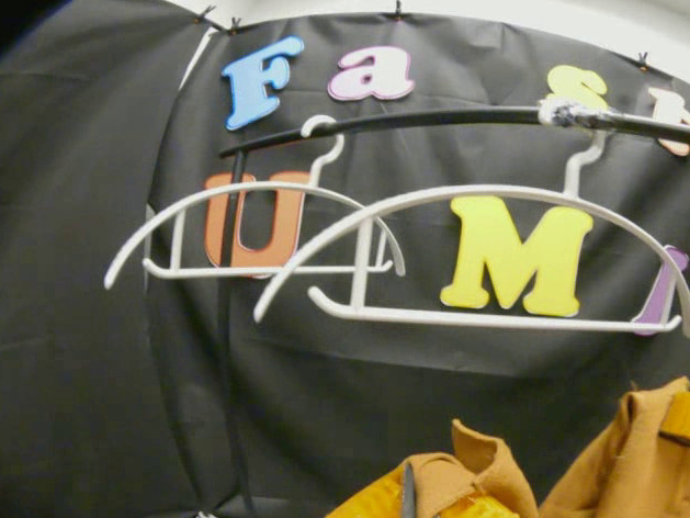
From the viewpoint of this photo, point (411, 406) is seven hundred twenty-four millimetres away.
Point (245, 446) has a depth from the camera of eight hundred forty-two millimetres.
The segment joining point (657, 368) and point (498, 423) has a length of four hundred forty-seven millimetres.
